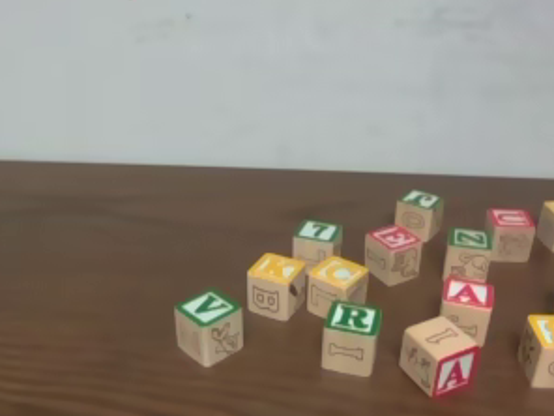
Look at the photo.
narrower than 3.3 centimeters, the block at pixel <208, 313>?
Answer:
No.
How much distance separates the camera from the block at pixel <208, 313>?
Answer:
~36.0 centimeters.
